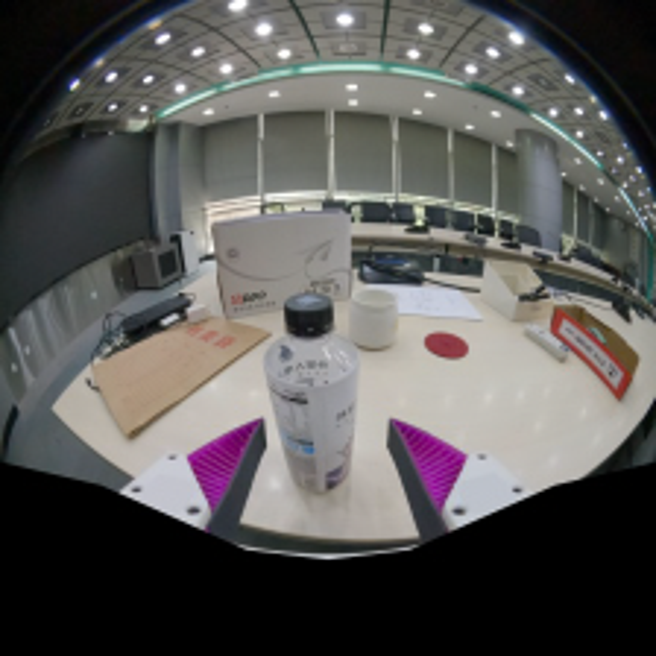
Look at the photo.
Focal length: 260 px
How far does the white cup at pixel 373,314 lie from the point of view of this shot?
Approximately 418 mm

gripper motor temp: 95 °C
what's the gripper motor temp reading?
95 °C

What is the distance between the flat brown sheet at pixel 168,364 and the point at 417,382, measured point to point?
Approximately 430 mm

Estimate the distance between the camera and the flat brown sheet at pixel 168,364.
Approximately 398 mm

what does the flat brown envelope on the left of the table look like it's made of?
It looks like it's made of brown kraft paper.

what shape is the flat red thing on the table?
It's a flat round disc.

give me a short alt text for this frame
Gripper facing a bottle on a meeting room table

